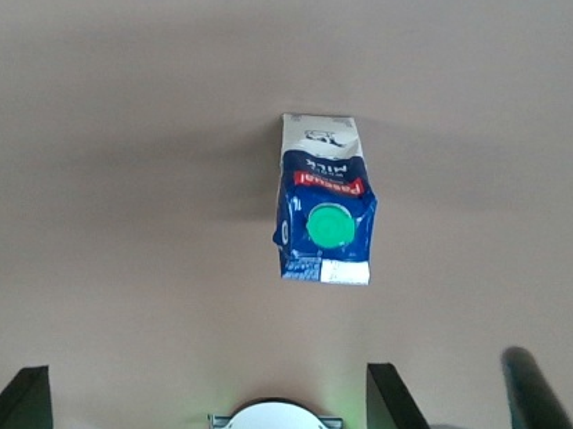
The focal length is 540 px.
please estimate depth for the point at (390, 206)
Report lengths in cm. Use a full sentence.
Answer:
Looking through the camera, the point at (390, 206) is about 61.6 centimetres away.
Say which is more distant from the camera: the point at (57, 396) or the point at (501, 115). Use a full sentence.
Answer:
For the point at (57, 396) versus the point at (501, 115), the deeper object is the point at (57, 396).
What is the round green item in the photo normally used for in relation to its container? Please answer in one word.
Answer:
Sealing
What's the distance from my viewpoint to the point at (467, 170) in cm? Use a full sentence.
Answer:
The range from the camera to the point at (467, 170) is 59.6 centimetres.
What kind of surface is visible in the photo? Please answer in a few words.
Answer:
A plain, pale beige-grey surface
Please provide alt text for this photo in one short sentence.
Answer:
A blue and white milk carton with a green cap sits on a plain surface in front of a robotic gripper.
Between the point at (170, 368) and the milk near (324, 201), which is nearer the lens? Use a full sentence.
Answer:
Out of the milk near (324, 201) and the point at (170, 368), closest to the camera is the milk near (324, 201).
